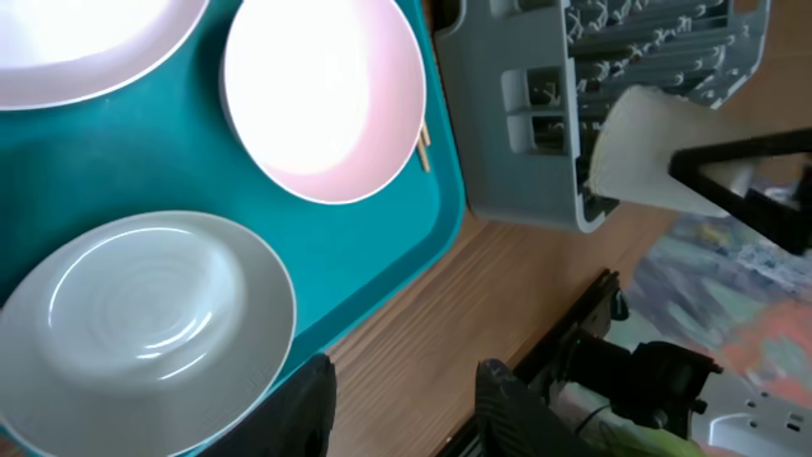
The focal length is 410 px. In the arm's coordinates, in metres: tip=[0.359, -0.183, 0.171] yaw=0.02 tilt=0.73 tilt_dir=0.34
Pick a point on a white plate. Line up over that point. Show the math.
White plate: pixel (147, 317)
Spot straight below the gripper: (204, 234)
Offset right in the picture ≈ -0.030 m
Offset up in the picture ≈ -0.042 m
Picture right, in the arm's axes = (cos(yaw), sin(yaw)) = (cos(0.02), sin(0.02)) = (1.000, 0.020)
Picture up, in the arm's axes = (-sin(yaw), cos(yaw)) = (-0.020, 1.000)
Move = offset right × picture right + offset up × picture up = -0.030 × (1.000, 0.020) + (-0.042) × (-0.020, 1.000) = (-0.029, -0.043) m
New position = tip + move = (0.359, -0.183) + (-0.029, -0.043) = (0.330, -0.226) m
Length of the move = √((-0.029)² + (-0.043)²) = 0.052 m
Already lined up (within 0.02 m)? 0.052 ≥ 0.02, so no
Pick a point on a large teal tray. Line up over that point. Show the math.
Large teal tray: pixel (117, 156)
Spot straight below the gripper: (204, 234)
Offset right in the picture ≈ -0.032 m
Offset up in the picture ≈ 0.041 m
Picture right, in the arm's axes = (cos(yaw), sin(yaw)) = (cos(0.02), sin(0.02)) = (1.000, 0.020)
Picture up, in the arm's axes = (-sin(yaw), cos(yaw)) = (-0.020, 1.000)
Move = offset right × picture right + offset up × picture up = -0.032 × (1.000, 0.020) + 0.041 × (-0.020, 1.000) = (-0.033, 0.040) m
New position = tip + move = (0.359, -0.183) + (-0.033, 0.040) = (0.326, -0.143) m
Length of the move = √((-0.033)² + 0.040²) = 0.052 m
Already lined up (within 0.02 m)? 0.052 ≥ 0.02, so no
